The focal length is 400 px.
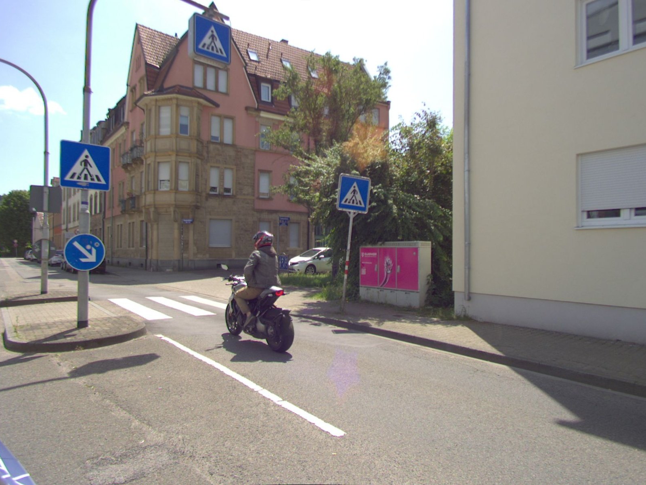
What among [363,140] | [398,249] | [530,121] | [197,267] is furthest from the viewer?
[197,267]

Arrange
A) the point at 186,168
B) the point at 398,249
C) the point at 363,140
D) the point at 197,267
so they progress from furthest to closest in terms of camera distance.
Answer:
the point at 186,168 > the point at 197,267 > the point at 363,140 > the point at 398,249

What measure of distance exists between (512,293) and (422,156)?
4720mm

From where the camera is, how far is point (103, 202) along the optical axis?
1415 inches

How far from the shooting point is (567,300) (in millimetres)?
7252

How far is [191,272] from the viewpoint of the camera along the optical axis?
19.4 m

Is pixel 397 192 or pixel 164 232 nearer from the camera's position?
pixel 397 192

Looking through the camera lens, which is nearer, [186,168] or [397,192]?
[397,192]

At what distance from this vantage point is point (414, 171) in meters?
11.4

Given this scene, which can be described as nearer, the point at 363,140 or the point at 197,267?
the point at 363,140

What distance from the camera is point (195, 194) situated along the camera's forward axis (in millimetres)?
25377

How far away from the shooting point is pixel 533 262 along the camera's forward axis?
7.65 meters

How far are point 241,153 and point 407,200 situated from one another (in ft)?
62.7

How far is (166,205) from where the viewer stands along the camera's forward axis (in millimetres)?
24837

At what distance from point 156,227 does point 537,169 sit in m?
22.6

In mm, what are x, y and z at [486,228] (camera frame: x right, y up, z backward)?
(3335, 269, -8365)

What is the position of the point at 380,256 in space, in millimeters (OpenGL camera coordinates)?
(1500, -371, -10658)

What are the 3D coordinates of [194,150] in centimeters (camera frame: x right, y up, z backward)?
(-814, 563, -2522)

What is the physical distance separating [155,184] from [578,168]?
75.2 ft

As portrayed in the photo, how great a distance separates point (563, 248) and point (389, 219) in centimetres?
409

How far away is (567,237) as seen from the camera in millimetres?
7250

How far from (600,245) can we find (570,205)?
804mm

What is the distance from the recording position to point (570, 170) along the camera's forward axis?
723cm
